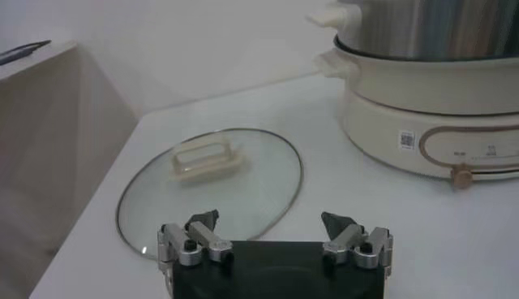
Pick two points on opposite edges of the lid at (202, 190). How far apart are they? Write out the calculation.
Actual size ~ 28.0 cm
Edge pixels: (117, 209), (303, 170)
Size in pixels = sqrt((303 - 117)**2 + (209 - 170)**2) = 190 px
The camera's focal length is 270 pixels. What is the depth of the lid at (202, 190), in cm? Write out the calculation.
Depth = focal length * actual size / size in pixels = 270 * 28.0 / 190 = 39.8 cm
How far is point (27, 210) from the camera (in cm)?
83.5
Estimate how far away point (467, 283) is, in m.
0.230
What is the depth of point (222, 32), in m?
0.616
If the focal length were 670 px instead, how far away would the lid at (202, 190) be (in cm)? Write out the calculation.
Depth = focal length * actual size / size in pixels = 670 * 28.0 / 190 = 98.7 cm
